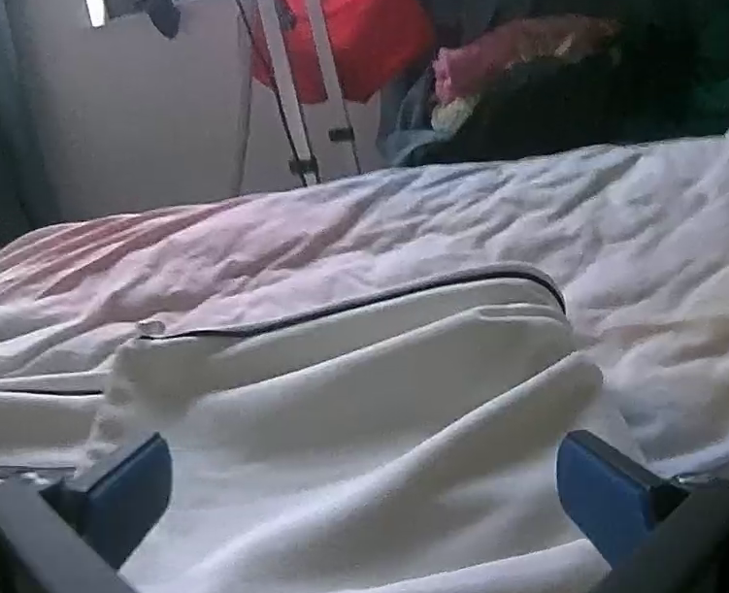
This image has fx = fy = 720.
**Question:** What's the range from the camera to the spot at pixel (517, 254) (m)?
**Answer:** about 0.573 metres

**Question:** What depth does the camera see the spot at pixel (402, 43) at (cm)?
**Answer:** about 136.6 centimetres

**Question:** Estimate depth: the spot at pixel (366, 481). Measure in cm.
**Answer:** about 30.6 centimetres

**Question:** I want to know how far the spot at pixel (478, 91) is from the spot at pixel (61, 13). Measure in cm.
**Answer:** about 116.7 centimetres

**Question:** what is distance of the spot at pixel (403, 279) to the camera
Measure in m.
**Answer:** about 0.572 metres

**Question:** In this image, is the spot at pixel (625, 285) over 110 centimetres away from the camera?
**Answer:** nope

